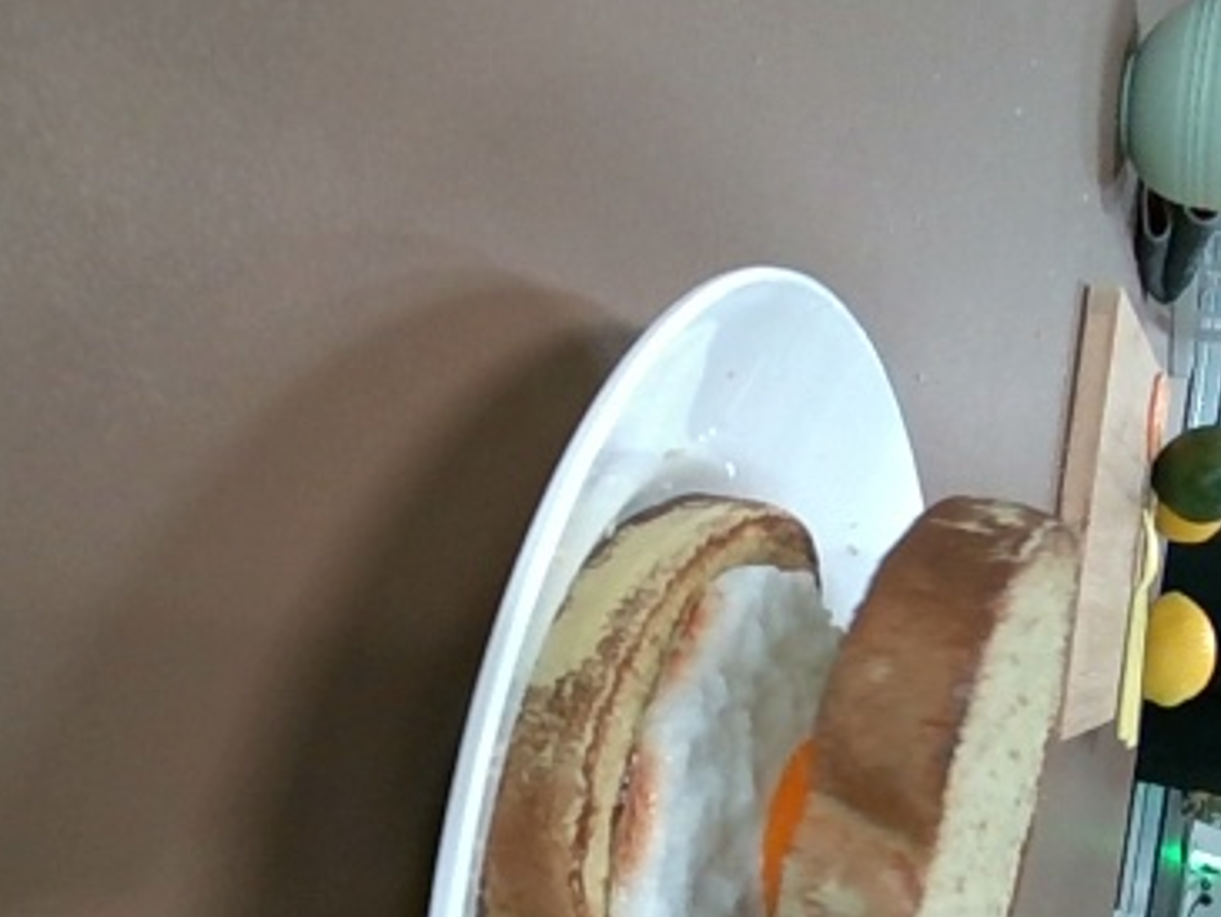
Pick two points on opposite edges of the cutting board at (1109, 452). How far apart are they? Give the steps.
Real span ~ 24.8 cm
Opposite edges: (1079, 732), (1126, 296)
Apparent span = sqrt((1126 - 1079)**2 + (732 - 296)**2) = 439 px
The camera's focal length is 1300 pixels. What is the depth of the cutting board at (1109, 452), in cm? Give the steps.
Depth = focal length * real span / apparent span = 1300 * 24.8 / 439 = 73.4 cm
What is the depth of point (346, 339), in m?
0.160
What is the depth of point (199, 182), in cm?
13.7
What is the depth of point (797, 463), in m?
0.239
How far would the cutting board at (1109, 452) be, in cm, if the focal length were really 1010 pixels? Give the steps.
Depth = focal length * real span / apparent span = 1010 * 24.8 / 439 = 57.1 cm
